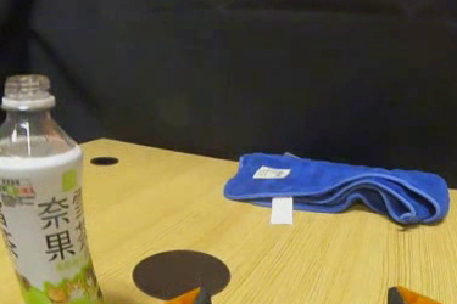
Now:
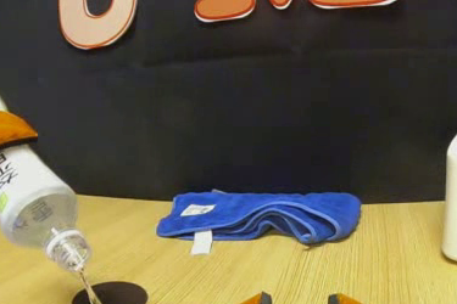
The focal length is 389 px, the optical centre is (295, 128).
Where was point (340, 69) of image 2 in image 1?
[455, 42]
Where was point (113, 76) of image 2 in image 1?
[189, 16]
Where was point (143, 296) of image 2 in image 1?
[225, 270]
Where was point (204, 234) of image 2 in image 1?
[283, 201]
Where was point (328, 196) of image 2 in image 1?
[417, 175]
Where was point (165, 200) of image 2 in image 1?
[229, 158]
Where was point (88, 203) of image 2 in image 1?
[137, 153]
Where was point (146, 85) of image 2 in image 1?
[230, 30]
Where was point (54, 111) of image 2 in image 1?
[112, 46]
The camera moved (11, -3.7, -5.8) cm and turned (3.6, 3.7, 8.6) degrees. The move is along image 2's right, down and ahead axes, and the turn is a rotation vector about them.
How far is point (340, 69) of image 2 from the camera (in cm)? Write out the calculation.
Match in image 1: (455, 42)
Lens distortion: too large to triangulate
Depth: about 61.8 cm
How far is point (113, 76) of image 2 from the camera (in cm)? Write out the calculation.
Match in image 1: (189, 16)
Lens distortion: too large to triangulate
Depth: about 74.6 cm
